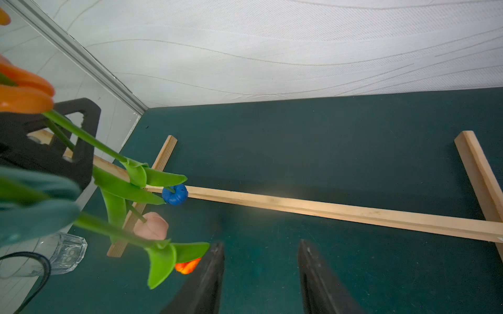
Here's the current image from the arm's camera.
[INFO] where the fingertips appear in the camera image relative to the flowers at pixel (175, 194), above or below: Below
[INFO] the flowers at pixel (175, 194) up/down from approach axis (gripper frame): Down by 10.3 cm
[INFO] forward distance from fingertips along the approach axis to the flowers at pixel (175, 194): 17.2 cm
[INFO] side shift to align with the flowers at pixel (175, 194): Left by 13.9 cm
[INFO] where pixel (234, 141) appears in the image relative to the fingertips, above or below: Above
